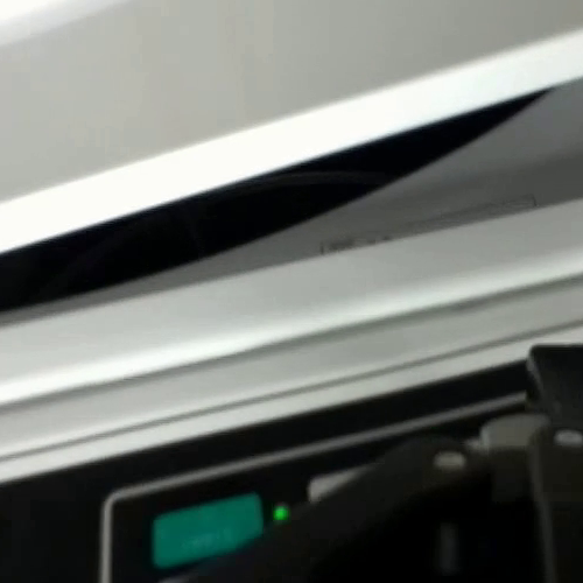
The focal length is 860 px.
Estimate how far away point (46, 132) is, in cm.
22.5
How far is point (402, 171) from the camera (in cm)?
28.0
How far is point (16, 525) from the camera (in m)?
0.191
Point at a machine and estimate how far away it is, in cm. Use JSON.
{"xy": [162, 175], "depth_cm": 21.0}
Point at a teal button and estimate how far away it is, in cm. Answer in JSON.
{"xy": [203, 531], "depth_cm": 18.6}
